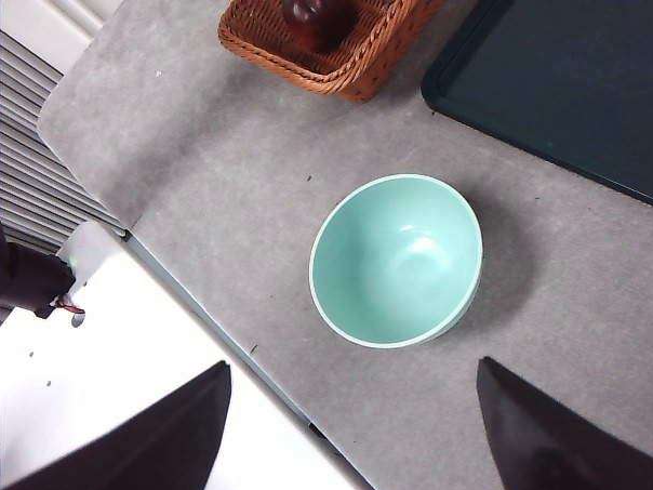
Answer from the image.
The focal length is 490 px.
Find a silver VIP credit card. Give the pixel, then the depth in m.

No silver VIP credit card visible

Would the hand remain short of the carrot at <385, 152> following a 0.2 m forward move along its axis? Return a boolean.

No carrot visible

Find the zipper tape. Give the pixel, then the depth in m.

No zipper tape in this image

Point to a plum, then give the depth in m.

<314, 16>, 0.439 m

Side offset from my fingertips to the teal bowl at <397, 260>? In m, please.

right 0.033

